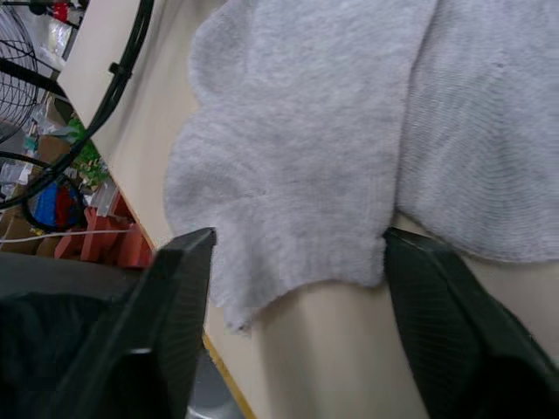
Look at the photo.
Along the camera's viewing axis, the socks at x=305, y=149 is 105mm out.
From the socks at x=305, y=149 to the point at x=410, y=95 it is 33mm.
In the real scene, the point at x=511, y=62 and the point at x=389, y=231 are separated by 51mm, point to point.
